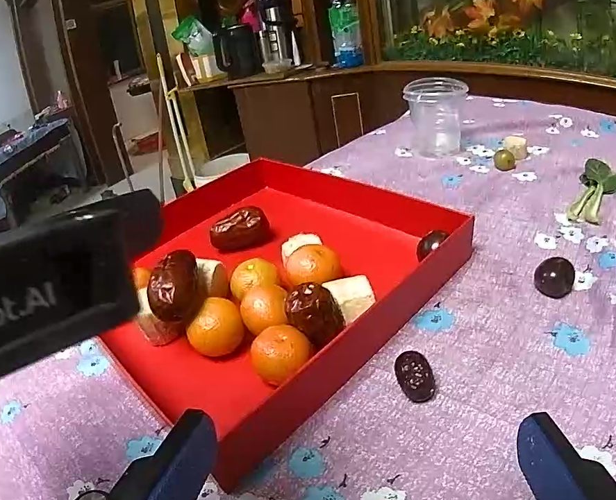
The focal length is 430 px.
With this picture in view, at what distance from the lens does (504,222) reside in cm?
33.3

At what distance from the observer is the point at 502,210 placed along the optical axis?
0.350m

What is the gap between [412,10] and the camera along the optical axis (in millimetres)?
1362

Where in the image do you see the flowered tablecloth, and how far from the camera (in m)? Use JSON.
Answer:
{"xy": [511, 388], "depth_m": 0.192}

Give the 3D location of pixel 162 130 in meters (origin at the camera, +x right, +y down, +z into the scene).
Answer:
(-0.823, -0.674, 2.230)

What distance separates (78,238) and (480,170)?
0.432 metres

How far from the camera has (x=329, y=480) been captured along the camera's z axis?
0.562 ft

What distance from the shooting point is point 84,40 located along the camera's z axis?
299.3 centimetres

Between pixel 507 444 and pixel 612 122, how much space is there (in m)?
0.587

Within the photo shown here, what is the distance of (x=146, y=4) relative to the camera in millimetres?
1926

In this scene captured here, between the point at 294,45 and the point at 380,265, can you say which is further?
the point at 294,45

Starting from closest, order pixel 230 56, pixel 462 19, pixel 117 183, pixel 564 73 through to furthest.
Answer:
pixel 564 73, pixel 462 19, pixel 230 56, pixel 117 183

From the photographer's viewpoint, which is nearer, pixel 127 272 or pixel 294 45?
pixel 127 272

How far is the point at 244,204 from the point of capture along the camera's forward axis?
0.420 meters

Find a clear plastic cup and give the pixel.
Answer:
[436,116]

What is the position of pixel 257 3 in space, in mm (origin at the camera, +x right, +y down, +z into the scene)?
(-269, -1155, 1753)

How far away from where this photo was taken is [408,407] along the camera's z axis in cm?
19.8

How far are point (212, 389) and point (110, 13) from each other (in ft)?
16.269

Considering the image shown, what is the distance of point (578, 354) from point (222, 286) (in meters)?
0.225
